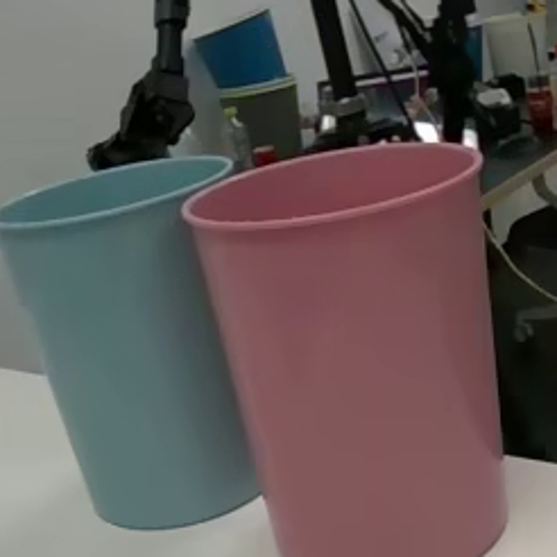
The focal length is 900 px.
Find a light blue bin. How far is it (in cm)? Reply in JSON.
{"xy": [118, 304], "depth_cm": 53.9}
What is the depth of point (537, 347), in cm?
283.7
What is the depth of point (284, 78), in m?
2.188
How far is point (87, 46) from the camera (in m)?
1.929
